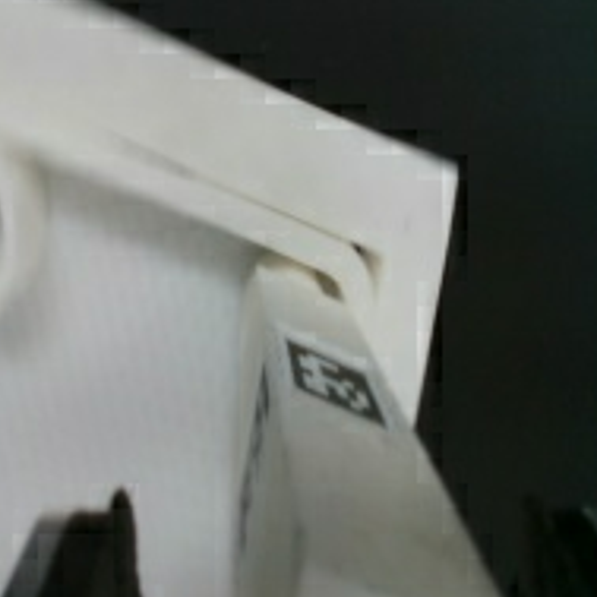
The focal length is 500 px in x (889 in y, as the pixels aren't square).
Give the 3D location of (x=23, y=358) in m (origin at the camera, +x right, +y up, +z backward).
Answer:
(-0.099, -0.012, -0.181)

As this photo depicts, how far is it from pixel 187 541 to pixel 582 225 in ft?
0.560

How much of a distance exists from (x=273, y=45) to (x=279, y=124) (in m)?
0.031

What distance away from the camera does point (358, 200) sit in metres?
0.160

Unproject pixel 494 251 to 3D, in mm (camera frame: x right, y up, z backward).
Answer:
(77, 10, -196)

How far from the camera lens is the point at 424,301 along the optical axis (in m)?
0.167

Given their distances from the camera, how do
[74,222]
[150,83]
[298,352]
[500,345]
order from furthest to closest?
[500,345] > [74,222] > [150,83] > [298,352]

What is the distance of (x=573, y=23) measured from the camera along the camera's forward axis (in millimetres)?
187

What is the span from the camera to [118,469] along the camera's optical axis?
190 mm

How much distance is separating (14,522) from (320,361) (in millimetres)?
141

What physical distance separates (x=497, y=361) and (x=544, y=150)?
50mm

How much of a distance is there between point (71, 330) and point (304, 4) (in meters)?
0.107

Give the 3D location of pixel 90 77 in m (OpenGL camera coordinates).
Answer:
(-0.062, 0.037, -0.147)

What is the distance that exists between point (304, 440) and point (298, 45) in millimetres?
118

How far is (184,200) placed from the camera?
0.155 metres

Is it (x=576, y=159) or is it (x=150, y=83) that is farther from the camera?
(x=576, y=159)

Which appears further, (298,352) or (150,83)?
(150,83)

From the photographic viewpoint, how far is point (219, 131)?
0.502 feet

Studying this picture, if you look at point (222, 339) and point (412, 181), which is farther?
point (222, 339)

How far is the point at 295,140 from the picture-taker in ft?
0.509

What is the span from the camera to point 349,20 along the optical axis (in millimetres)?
178

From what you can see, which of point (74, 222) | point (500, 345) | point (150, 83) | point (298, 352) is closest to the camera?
point (298, 352)

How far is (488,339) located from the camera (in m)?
0.200
